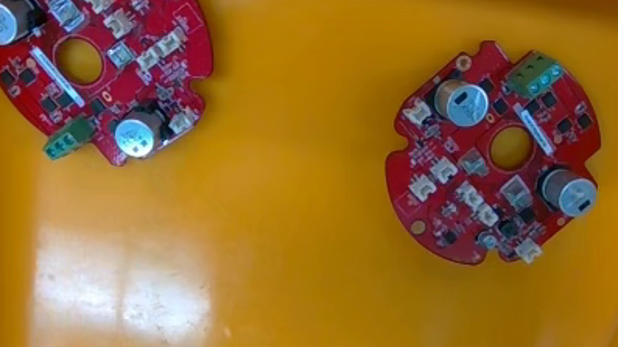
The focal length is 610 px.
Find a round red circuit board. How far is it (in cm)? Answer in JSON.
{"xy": [450, 192], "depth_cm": 25.0}
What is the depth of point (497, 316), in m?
0.290
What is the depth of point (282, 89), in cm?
24.8
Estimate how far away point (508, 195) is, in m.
0.255
